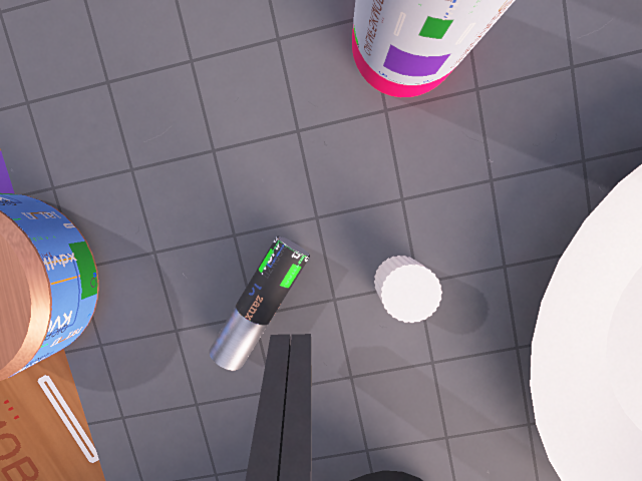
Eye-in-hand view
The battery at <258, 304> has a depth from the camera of 13.8 centimeters.
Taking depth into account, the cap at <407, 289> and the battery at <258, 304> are 6.6 centimeters apart.
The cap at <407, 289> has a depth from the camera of 13.0 centimeters.
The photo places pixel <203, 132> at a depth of 14.9 centimeters.
